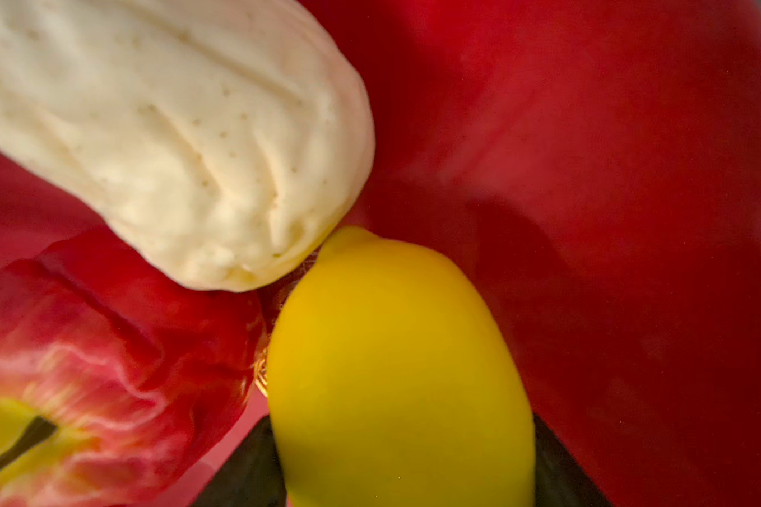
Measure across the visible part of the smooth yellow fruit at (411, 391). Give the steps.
Physical size ≈ 5.3 cm
Opposite edges: (268, 391), (524, 391)
Size in the image = 524 - 268 = 256 px
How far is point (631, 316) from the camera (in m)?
0.097
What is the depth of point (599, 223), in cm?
9.5
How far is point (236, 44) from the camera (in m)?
0.059
